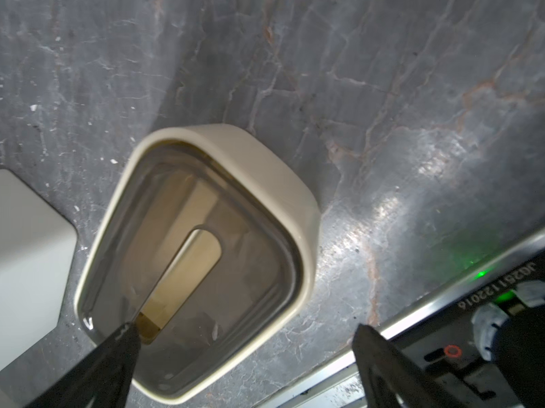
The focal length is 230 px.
What's the depth to pixel 412,215 (cm)? Leave out the unit.
Answer: 15.9
What depth does the camera see pixel 305,277 at (cm)? Leave out the unit.
Answer: 10.8
Which is at less depth: pixel 230,360 or pixel 418,386?
Answer: pixel 418,386
